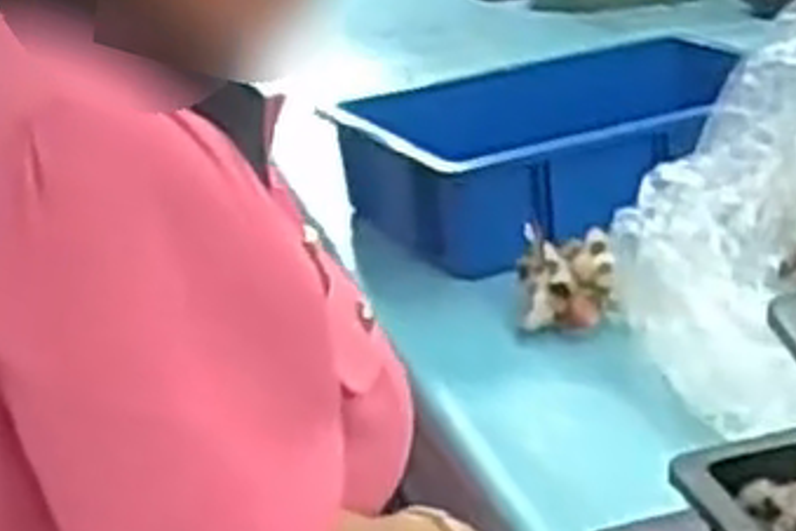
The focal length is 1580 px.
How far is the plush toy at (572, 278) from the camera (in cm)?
128.3
